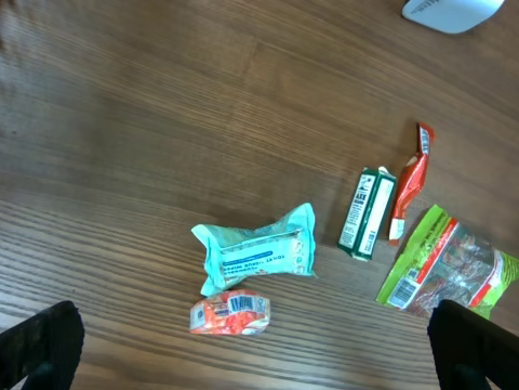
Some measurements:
Q: fingertips to the red-and-white packet at <412, 182> under 590 mm? Yes or no?
A: yes
